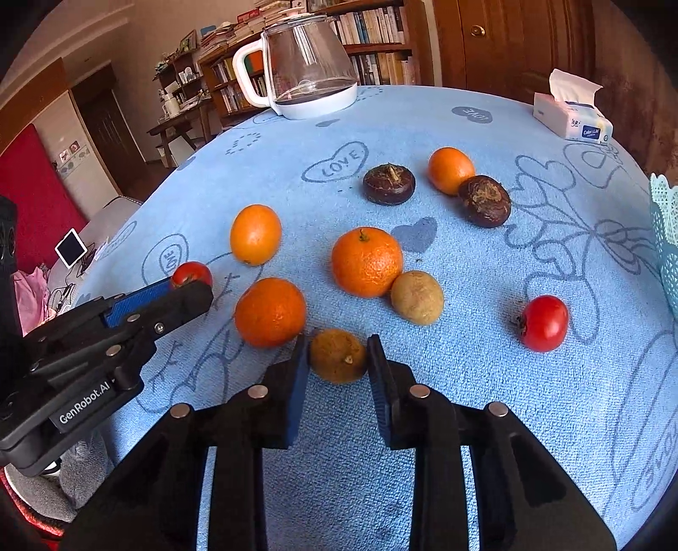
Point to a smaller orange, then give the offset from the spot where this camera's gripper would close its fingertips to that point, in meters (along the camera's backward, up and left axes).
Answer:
[450,170], offset (-0.039, 0.116, -0.083)

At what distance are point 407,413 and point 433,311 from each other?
0.191ft

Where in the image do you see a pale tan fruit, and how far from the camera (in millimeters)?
(418,298), 117 millimeters

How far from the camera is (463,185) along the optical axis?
0.157m

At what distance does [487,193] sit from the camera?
0.493ft

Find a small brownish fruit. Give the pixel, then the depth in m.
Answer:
[338,356], 0.110 m

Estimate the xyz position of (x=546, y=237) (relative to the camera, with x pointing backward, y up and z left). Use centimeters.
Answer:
(-14.1, 2.9, -15.2)

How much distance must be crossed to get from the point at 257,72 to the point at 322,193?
1.699 meters

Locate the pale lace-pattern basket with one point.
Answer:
(665,237)

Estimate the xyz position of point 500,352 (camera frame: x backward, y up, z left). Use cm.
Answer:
(-10.9, -3.8, -8.3)

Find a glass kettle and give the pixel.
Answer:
(307,68)

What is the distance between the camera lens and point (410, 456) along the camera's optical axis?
0.297 feet

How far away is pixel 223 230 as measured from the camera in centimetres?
21.5

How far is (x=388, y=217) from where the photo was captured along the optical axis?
0.185m

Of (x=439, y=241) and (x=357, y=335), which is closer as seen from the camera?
(x=357, y=335)

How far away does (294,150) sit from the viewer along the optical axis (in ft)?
0.929

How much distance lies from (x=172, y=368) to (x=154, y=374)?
0.019 metres

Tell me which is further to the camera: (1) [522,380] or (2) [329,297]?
(2) [329,297]

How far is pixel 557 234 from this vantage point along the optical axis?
140mm

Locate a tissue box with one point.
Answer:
(572, 121)

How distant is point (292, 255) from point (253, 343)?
0.074 m

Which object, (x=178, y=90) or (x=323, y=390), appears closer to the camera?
(x=323, y=390)

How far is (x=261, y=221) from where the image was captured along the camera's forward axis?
0.165 metres
